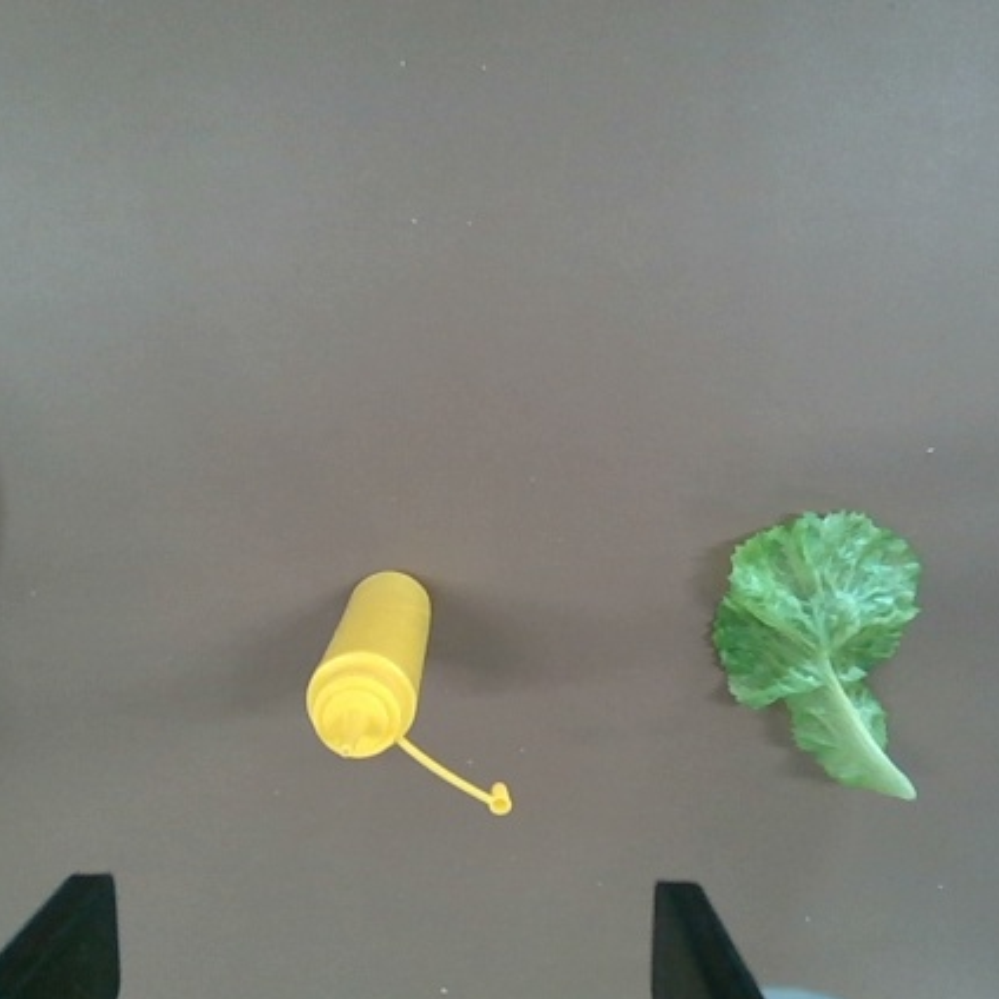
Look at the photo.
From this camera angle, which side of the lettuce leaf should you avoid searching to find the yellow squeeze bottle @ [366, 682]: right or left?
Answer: right
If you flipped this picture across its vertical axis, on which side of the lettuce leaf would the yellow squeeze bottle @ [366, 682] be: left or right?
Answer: right
